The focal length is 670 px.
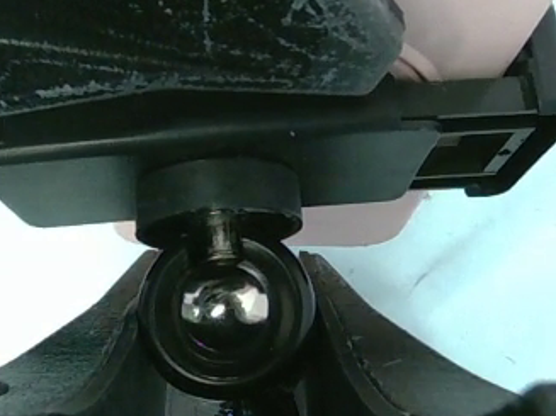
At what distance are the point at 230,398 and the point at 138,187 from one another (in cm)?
3.9

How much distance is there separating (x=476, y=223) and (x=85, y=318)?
8.42 inches

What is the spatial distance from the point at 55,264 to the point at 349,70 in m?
0.23

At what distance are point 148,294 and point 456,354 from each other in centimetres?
19.8

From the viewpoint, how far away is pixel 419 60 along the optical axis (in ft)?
0.33

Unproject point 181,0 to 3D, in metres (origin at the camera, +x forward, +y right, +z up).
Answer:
(0.075, -0.011, 0.024)

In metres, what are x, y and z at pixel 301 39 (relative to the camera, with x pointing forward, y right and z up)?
(0.081, 0.003, 0.021)

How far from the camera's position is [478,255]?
0.929ft

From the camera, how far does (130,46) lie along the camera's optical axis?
0.08 metres

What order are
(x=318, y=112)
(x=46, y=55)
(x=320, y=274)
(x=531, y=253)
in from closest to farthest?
(x=46, y=55), (x=318, y=112), (x=320, y=274), (x=531, y=253)

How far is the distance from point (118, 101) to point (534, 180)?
23.2cm

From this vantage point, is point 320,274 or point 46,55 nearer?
point 46,55

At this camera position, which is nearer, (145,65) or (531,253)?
(145,65)

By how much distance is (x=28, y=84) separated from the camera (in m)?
0.08

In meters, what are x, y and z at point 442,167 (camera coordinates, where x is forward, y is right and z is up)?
(0.121, 0.029, 0.007)

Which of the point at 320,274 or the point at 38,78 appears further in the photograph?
the point at 320,274

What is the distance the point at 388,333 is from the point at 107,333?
0.138ft

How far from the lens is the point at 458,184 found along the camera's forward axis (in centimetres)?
12.7

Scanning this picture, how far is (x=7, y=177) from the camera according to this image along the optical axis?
0.11m

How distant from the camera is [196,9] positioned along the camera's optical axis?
76 millimetres

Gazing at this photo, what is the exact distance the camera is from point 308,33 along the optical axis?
0.08 metres

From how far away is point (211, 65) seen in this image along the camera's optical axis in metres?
0.08

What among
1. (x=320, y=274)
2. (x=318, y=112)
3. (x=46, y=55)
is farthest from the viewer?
(x=320, y=274)
